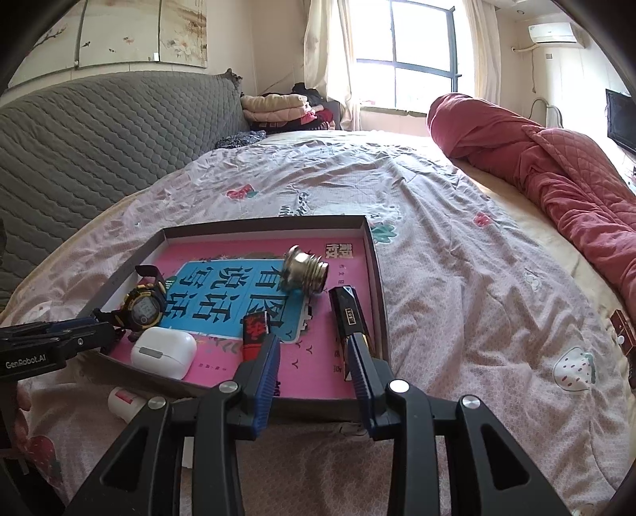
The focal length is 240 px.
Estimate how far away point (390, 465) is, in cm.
10.3
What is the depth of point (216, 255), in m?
0.30
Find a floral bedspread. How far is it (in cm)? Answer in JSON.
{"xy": [456, 278], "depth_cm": 23.6}
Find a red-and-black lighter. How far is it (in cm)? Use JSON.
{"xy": [254, 331], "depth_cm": 17.9}
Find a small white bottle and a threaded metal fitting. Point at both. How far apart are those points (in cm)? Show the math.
Small white bottle: at (125, 402), depth ≈ 12.3 cm
Threaded metal fitting: at (303, 272), depth ≈ 20.5 cm
Offset in the image plane ≈ 16.5 cm
Depth offset = 20.5 − 12.3 = 8.2 cm
Straight-line distance = √(offset in the image plane² + depth offset²) = √(16.5² + 8.2²) = 18.4 cm
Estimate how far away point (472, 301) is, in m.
0.20
